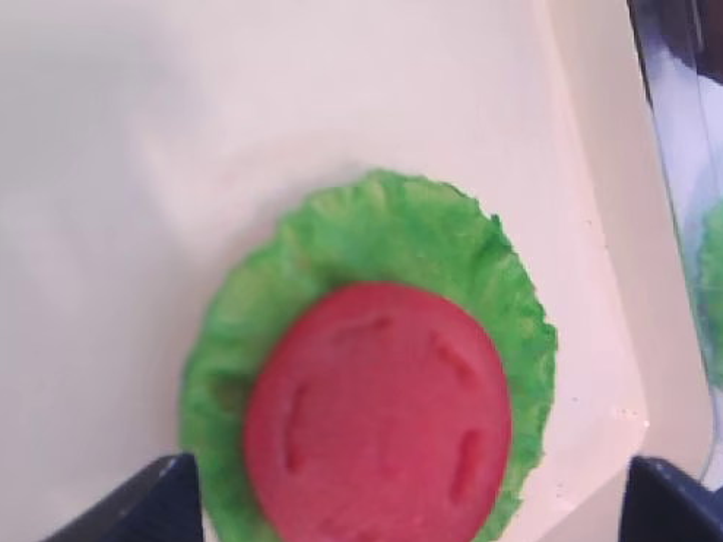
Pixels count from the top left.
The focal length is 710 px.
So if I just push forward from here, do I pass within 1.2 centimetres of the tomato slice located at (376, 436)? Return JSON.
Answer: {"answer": false}
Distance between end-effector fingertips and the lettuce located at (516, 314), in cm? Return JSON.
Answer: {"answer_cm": 12.0}
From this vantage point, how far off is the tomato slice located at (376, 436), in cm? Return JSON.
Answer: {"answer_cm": 18.2}
